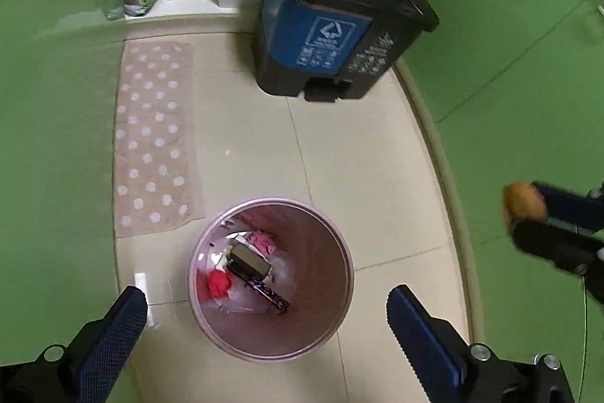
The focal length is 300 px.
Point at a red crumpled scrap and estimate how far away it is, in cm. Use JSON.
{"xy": [219, 284], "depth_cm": 49.5}
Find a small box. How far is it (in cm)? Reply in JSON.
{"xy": [250, 261], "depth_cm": 50.2}
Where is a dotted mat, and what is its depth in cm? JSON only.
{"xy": [154, 134], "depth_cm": 68.2}
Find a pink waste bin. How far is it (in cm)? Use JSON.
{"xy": [339, 263], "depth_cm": 39.0}
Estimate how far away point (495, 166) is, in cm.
62.2
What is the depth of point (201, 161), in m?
0.689
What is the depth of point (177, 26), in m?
0.758
